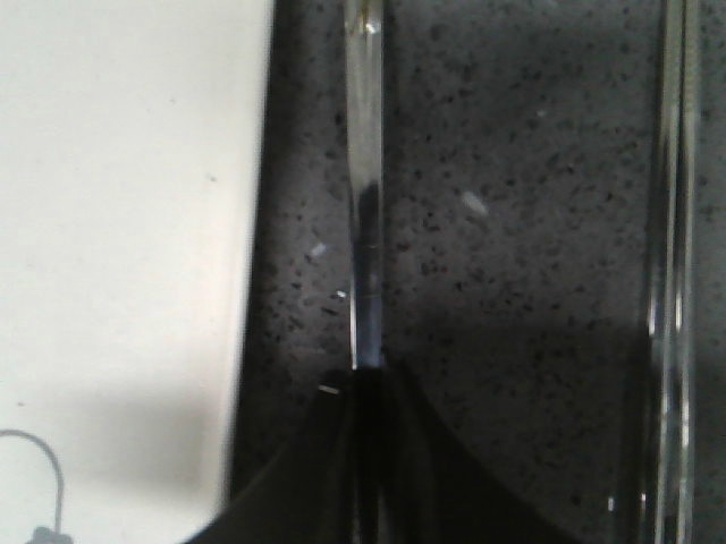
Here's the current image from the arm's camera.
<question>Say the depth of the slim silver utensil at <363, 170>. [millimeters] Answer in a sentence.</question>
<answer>From where the picture was taken, the slim silver utensil at <363, 170> is about 128 mm away.</answer>
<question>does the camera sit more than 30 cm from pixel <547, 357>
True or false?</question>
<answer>False</answer>
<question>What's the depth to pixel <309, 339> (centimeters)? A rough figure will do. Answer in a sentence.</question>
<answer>Along the camera's viewing axis, pixel <309, 339> is 13 cm out.</answer>
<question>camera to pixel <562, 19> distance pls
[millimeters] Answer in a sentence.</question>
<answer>The estimated depth of pixel <562, 19> from the camera is 129 mm.</answer>
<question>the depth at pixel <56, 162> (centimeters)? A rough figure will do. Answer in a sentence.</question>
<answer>From where the picture was taken, pixel <56, 162> is about 13 cm away.</answer>
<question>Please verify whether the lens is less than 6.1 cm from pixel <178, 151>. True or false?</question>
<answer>False</answer>
